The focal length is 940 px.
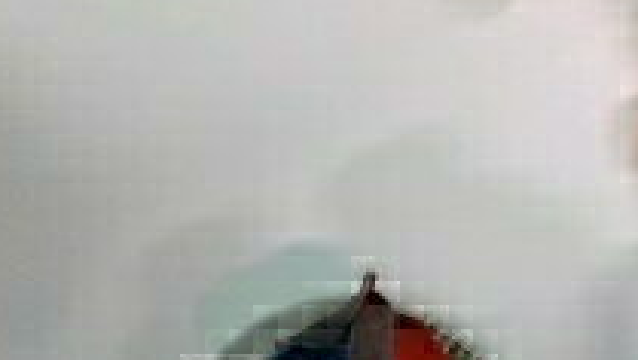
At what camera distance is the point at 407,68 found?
450mm

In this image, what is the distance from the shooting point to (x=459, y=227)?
451mm

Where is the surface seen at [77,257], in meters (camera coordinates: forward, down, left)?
(0.438, 0.035, 0.107)

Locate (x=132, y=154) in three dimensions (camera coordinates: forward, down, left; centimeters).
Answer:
(43.4, -1.2, 8.3)

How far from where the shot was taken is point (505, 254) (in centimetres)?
45.3

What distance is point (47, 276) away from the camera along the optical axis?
439 millimetres

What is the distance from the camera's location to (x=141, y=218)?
43.7 centimetres

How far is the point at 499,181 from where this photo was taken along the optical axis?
45.2 centimetres

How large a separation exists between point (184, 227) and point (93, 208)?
0.133 feet

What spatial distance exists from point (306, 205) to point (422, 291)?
0.069m

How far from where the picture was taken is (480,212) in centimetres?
45.2

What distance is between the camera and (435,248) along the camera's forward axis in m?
0.450

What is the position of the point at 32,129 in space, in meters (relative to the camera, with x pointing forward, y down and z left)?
(0.433, -0.023, 0.125)

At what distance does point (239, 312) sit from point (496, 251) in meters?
0.125

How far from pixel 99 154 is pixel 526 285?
0.209 metres

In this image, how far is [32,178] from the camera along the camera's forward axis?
433 mm

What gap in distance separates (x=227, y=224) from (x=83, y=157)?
6.9 cm
